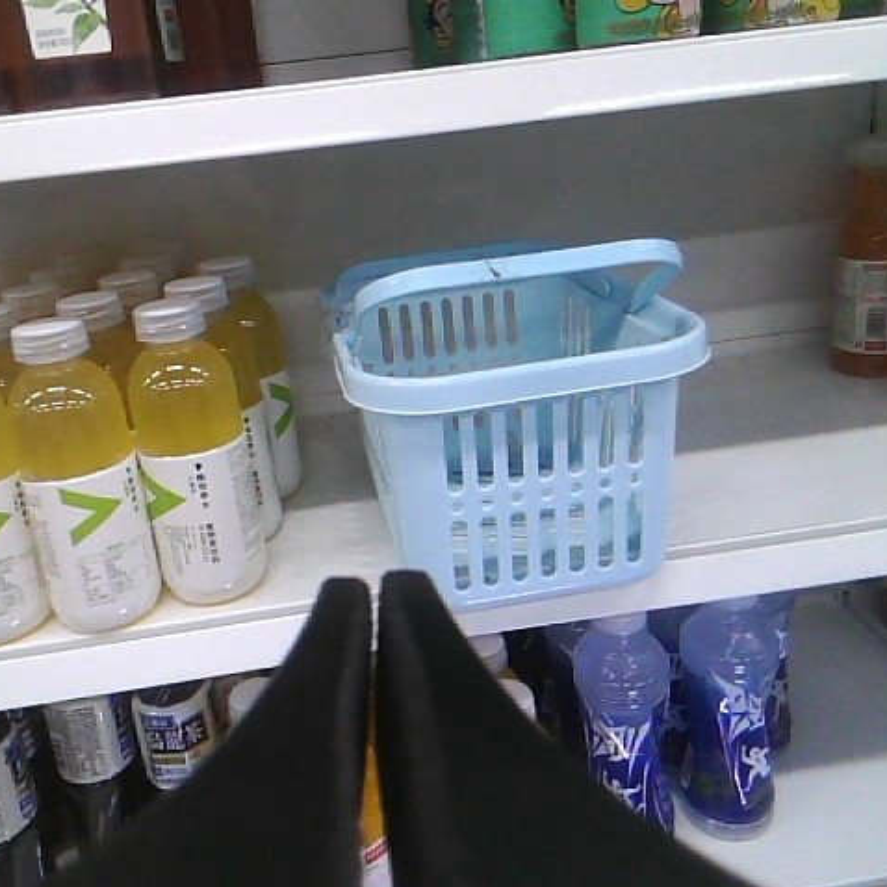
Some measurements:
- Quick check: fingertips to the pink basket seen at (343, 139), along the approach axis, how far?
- I can't see the pink basket here.
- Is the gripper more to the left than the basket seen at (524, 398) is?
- yes
